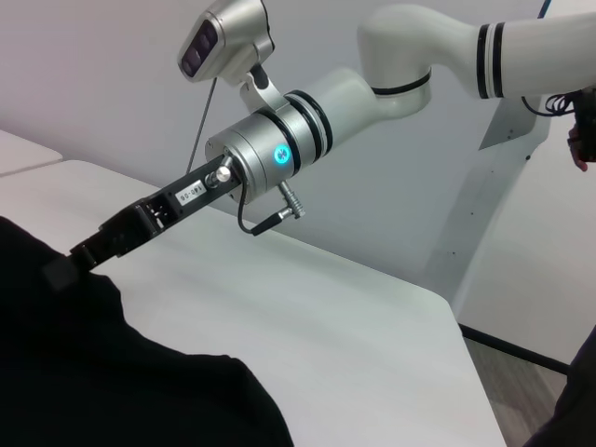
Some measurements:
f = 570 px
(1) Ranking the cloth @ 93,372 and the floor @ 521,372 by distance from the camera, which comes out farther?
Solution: the floor
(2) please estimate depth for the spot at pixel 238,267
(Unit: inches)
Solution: 25 in
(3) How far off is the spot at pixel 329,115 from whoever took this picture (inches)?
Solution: 18 in
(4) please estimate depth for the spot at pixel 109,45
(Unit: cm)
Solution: 79 cm
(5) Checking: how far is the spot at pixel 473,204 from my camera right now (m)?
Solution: 1.98 m
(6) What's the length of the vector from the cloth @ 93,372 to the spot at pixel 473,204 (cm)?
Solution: 178 cm
